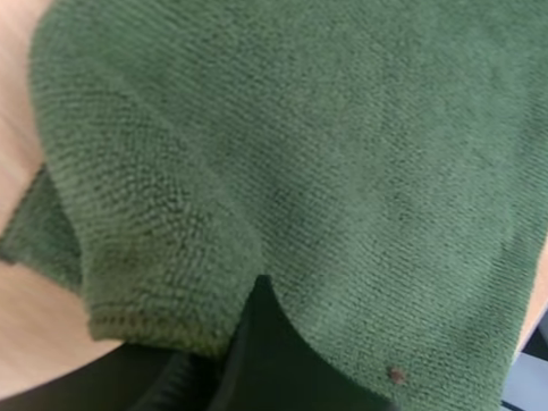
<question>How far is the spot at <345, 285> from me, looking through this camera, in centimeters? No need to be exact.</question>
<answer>Approx. 15 cm.</answer>
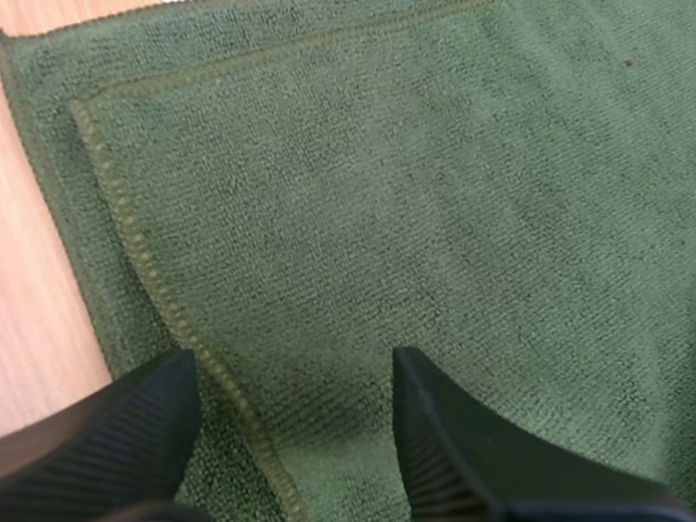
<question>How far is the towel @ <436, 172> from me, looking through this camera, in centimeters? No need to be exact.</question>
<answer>Approx. 18 cm.</answer>
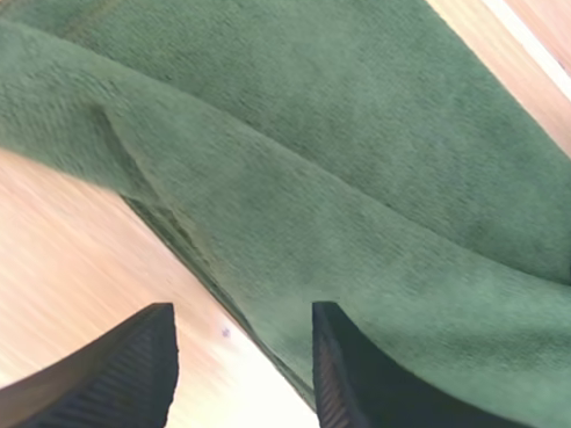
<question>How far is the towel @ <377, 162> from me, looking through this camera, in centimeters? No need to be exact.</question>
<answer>Approx. 20 cm.</answer>
